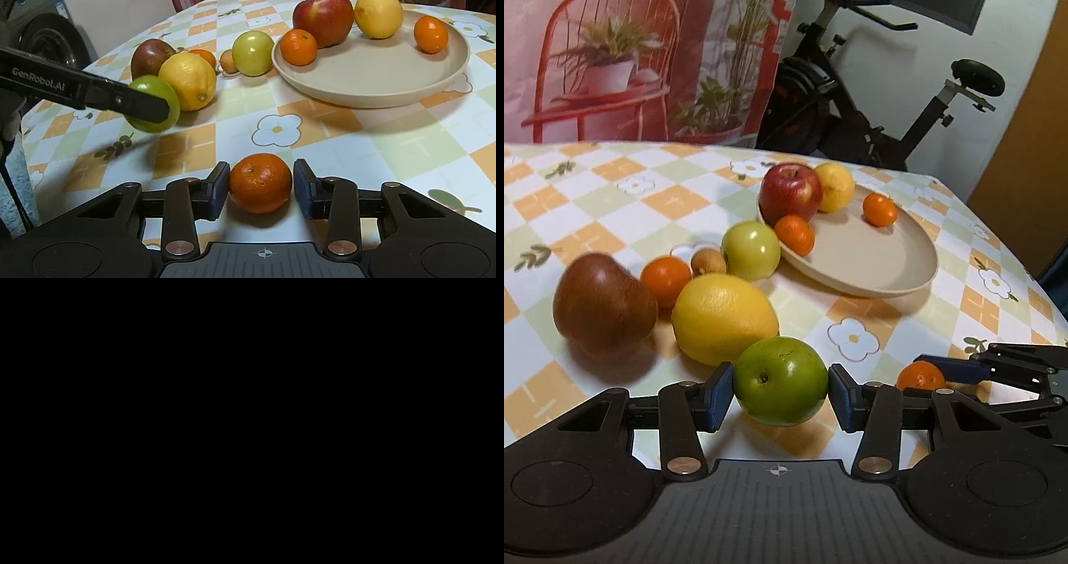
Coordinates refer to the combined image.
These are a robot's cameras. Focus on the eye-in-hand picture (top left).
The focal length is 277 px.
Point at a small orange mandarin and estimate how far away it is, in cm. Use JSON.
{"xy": [260, 183], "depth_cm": 12.2}
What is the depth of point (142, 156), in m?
0.225
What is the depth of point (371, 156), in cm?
16.7
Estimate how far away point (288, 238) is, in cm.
13.5
